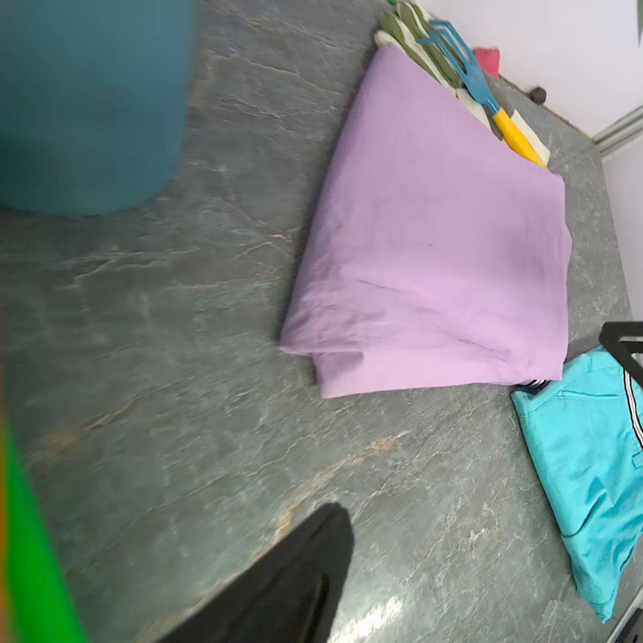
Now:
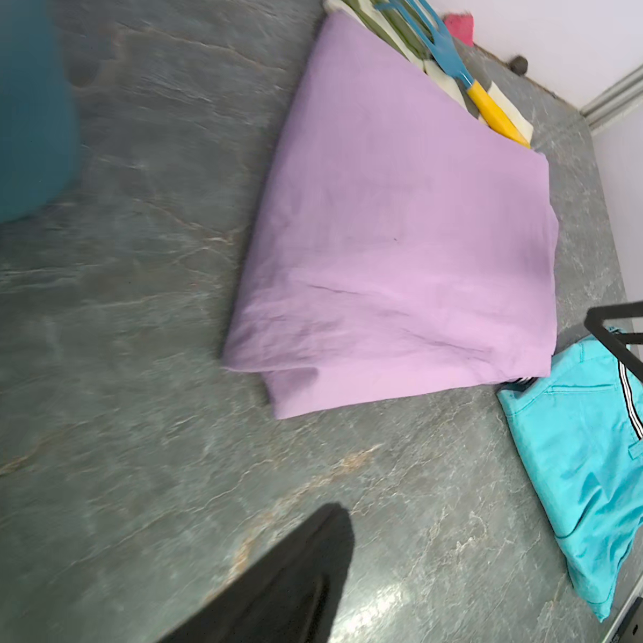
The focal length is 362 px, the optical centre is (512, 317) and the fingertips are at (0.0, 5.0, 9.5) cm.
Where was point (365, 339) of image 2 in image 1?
[402, 330]
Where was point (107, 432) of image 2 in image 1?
[183, 396]
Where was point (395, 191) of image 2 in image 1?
[430, 202]
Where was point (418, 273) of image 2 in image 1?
[448, 276]
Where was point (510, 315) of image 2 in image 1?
[526, 321]
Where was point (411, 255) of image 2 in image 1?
[442, 260]
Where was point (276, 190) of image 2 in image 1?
[331, 196]
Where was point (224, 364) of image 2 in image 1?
[281, 345]
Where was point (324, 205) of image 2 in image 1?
[371, 211]
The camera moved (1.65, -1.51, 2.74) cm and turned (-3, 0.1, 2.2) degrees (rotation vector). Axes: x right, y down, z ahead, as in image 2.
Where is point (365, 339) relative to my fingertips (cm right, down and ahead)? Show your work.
Same point in image 1: (402, 330)
Lens distortion: small
With the camera's turn undone = (402, 330) rotated by (3, -0.1, -2.2) degrees = (402, 315)
Disparity in x = 402 - 365 = 37 px
Pixels from centre = 402 - 512 = -110 px
Depth = (focal length · move right - pixels from centre · move ahead) / disparity = (362 · 1.65 - (-110) · 2.74) / 37 = (597.3 - (-301.4)) / 37 = 898.7 / 37 = 24.3 cm
Right of the camera = (x - centre x) · depth / focal length = (365 - 512) · 24.3 / 362 = -9.9 cm
Down from the camera = (y - centre y) · depth / focal length = (339 - 317) · 24.3 / 362 = 1.5 cm
Offset = (right, down, depth) - fingertips = (-9.9, 1.5, 24.3) - (0.0, 5.0, 9.5) = (-9.9, -3.5, 14.8) cm
Between the fingers? no
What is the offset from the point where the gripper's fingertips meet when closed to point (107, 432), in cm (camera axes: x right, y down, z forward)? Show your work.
Same point in image 1: (183, 396)
Lens distortion: small
With the camera's turn undone = (183, 396) rotated by (3, -0.1, -2.2) degrees = (188, 389)
Disparity in x = 188 - 107 = 81 px
Pixels from centre = 188 - 512 = -324 px
Depth = (focal length · move right - pixels from centre · move ahead) / disparity = (362 · 1.65 - (-324) · 2.74) / 81 = (597.3 - (-887.76)) / 81 = 1485.06 / 81 = 18.3 cm
Right of the camera ≈ -20.6 cm
Down from the camera ≈ 5.5 cm
Offset = (right, down, depth) - fingertips = (-20.6, 5.5, 18.3) - (0.0, 5.0, 9.5) = (-20.6, 0.5, 8.8) cm
Between the fingers? no
